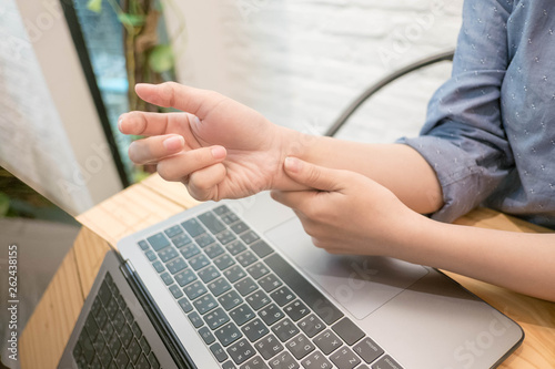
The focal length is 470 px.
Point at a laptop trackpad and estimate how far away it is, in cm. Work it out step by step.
Position in the image: (346, 270)
Edge pixels: (265, 235), (401, 291)
Size in the image = √((401 - 265)² + (291 - 235)²) = 147 px
Real size ≈ 11.0 cm
Depth = focal length · real size / size in the image = 470 · 11.0 / 147 = 35.2 cm
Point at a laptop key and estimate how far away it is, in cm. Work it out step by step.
Position in the image: (304, 289)
Edge pixels: (268, 256), (336, 319)
Size in the image = √((336 - 268)² + (319 - 256)²) = 93 px
Real size ≈ 6.7 cm
Depth = focal length · real size / size in the image = 470 · 6.7 / 93 = 33.9 cm
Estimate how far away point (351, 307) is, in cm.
32.1
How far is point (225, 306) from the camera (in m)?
0.33
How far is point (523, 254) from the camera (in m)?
0.33
